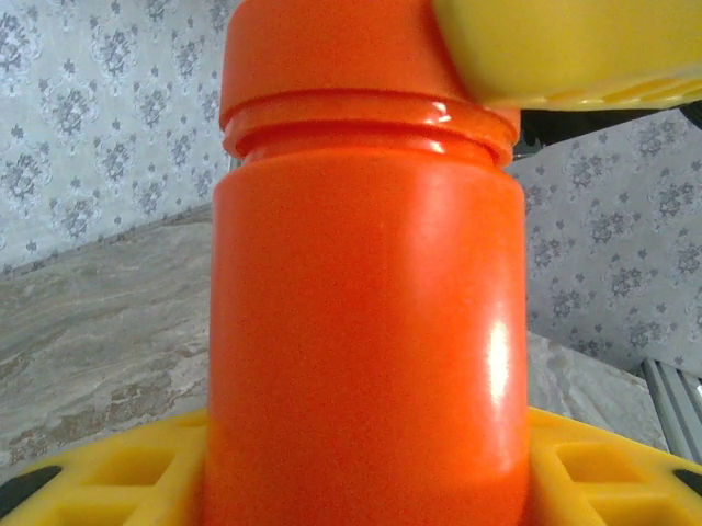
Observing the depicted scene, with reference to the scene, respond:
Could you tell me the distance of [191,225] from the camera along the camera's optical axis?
0.663 meters

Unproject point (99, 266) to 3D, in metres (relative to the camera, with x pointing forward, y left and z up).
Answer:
(0.510, 0.307, -0.004)

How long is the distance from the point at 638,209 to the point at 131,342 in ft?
2.132

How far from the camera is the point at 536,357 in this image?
1.865ft

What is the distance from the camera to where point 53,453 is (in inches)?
11.95

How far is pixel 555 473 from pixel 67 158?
1.899ft

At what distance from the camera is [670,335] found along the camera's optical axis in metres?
0.622

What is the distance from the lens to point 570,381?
0.539 meters

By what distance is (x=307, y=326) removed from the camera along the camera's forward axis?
0.170 feet

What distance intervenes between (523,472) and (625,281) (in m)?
0.672

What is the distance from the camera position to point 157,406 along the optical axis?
0.360 meters

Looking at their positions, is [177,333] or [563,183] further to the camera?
[563,183]

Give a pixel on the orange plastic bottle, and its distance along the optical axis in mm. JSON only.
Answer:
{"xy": [363, 329], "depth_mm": 51}

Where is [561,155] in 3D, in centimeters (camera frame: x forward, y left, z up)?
(60.1, -28.7, 15.3)

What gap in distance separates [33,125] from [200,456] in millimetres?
520

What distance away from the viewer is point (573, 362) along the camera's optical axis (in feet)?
1.901

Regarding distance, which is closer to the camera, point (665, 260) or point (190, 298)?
point (190, 298)

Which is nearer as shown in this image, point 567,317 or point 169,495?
point 169,495
